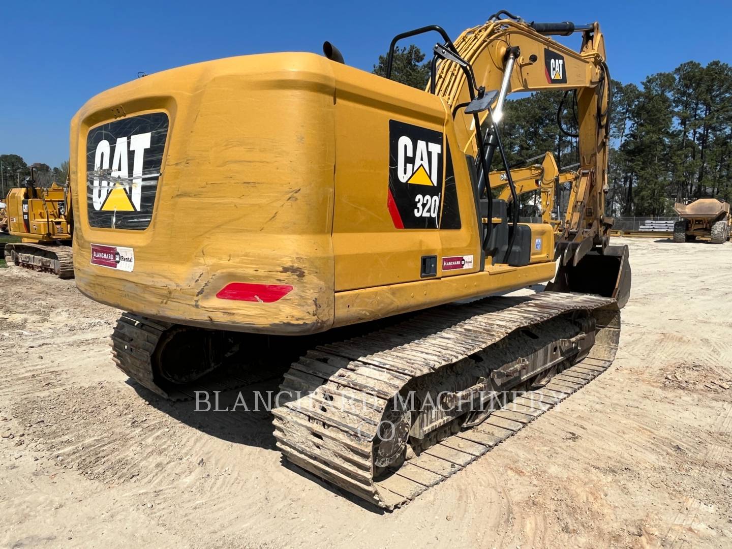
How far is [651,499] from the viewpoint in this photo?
3137 millimetres

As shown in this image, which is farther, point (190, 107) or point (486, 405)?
point (486, 405)

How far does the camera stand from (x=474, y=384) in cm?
388

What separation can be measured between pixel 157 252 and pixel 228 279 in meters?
0.53

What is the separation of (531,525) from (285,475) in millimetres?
1519

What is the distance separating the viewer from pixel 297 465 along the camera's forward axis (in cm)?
341

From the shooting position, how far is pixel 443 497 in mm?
3160

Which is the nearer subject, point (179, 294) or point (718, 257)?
point (179, 294)

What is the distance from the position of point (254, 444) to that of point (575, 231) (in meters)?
5.69

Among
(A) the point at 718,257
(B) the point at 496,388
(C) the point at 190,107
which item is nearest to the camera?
(C) the point at 190,107

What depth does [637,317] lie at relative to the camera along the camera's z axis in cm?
827

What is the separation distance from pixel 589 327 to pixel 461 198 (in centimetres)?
301

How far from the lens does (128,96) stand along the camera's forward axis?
3.11 m

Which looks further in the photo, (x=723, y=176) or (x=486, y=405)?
(x=723, y=176)

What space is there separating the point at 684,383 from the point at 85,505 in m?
5.30

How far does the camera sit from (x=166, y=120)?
9.63 ft

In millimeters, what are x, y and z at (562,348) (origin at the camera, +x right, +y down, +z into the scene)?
(1916, 726, 5133)

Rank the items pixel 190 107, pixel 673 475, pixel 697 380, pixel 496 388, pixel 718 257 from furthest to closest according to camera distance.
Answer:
pixel 718 257
pixel 697 380
pixel 496 388
pixel 673 475
pixel 190 107

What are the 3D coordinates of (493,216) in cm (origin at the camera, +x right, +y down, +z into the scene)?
(106, -48, 438)

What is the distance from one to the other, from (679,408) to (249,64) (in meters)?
4.47

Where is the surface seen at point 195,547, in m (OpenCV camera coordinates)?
(-0.87, 1.38, 2.67)

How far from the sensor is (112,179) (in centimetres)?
326

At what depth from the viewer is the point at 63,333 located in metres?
6.93
